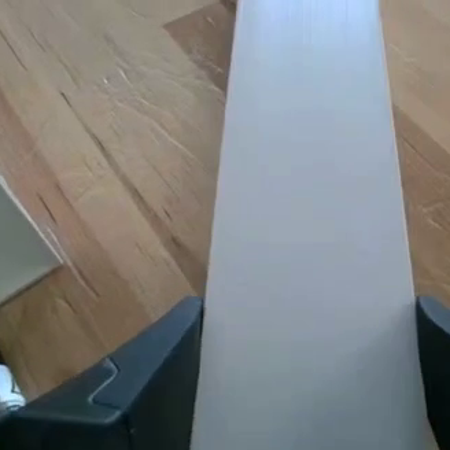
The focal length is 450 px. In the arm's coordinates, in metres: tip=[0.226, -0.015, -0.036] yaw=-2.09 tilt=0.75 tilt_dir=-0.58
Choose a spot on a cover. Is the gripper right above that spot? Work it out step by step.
Cover: pixel (303, 235)
Going straight down, the gripper lands at: (310, 323)
Offset right in the image: about -0.002 m
Offset up in the image: about 0.020 m
Image right, in the arm's axes = (cos(yaw), sin(yaw)) = (cos(-2.09), sin(-2.09)) = (-0.496, -0.868)
Image up, in the arm's axes = (-sin(yaw), cos(yaw)) = (0.868, -0.496)
Move = offset right * image right + offset up * image up = -0.002 * (-0.496, -0.868) + 0.020 * (0.868, -0.496) = (0.018, -0.008) m
Goal = tip + move = (0.226, -0.015) + (0.018, -0.008) = (0.244, -0.023) m
Distance to move = sqrt(0.018^2 + (-0.008)^2) = 0.01970 m
Lined up (within 0.02 m)? 0.01970 < 0.02, so yes
